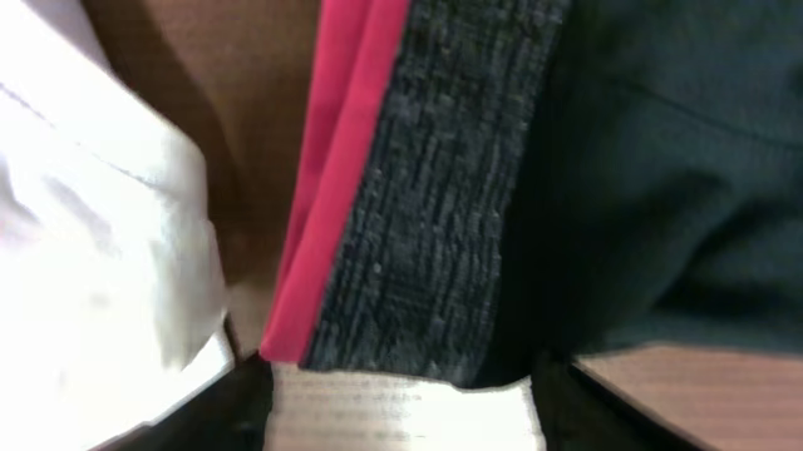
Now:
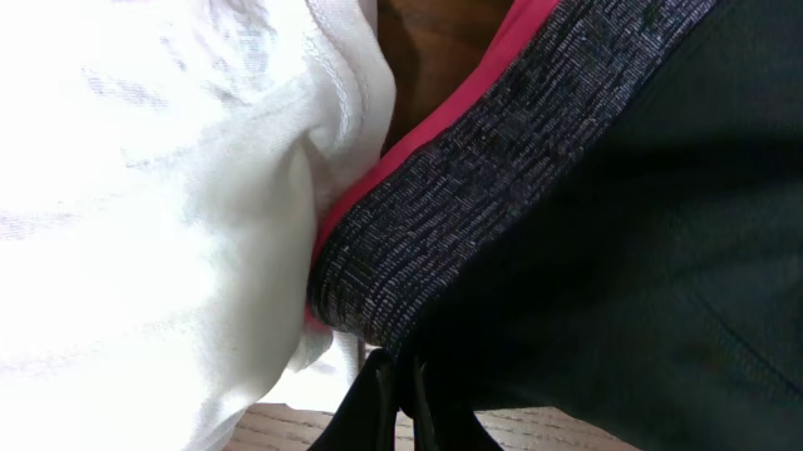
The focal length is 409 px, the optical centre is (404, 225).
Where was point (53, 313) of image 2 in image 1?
out of view
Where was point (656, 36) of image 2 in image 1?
out of view
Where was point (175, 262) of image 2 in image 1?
out of view
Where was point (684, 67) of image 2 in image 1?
out of view
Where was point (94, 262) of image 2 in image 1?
out of view
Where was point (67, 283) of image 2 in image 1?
out of view
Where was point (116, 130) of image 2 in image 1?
out of view
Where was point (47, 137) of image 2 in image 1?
out of view
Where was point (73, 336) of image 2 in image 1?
out of view
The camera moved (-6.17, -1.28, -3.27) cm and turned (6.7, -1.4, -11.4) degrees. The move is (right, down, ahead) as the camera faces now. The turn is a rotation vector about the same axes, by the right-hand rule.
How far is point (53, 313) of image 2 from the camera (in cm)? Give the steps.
In image 1: out of view, so can't triangulate
Depth ≈ 8.9 cm
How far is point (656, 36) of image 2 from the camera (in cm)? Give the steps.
In image 1: out of view, so can't triangulate
Depth ≈ 13.5 cm
